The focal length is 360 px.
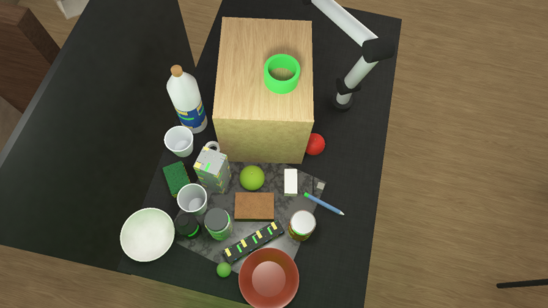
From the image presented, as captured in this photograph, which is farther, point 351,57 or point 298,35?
point 351,57

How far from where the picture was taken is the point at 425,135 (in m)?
2.36

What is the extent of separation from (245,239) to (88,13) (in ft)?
2.73

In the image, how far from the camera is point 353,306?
1.07 metres

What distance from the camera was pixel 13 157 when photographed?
0.95 m

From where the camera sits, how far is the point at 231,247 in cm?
108.6

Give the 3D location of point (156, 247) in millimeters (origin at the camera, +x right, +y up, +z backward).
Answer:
(-356, -285, -1109)

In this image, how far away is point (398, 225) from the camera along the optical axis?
6.962ft

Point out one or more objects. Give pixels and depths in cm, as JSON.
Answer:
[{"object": "sponge", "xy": [176, 177], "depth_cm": 116.4}, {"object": "bottle", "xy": [188, 226], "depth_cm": 102.9}, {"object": "box", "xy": [253, 242], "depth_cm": 109.4}, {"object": "can", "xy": [301, 225], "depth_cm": 104.6}]

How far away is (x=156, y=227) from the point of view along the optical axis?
3.718 feet

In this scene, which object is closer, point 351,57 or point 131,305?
point 351,57

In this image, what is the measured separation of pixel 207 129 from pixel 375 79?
655 mm

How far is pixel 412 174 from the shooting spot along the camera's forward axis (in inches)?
88.52

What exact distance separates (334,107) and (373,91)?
17.7cm

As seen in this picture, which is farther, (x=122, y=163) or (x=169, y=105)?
(x=169, y=105)

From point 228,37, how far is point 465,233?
182.3 centimetres

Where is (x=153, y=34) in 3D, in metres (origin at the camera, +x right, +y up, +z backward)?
(-0.516, 0.513, -1.566)

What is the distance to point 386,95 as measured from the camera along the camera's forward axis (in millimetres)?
1355
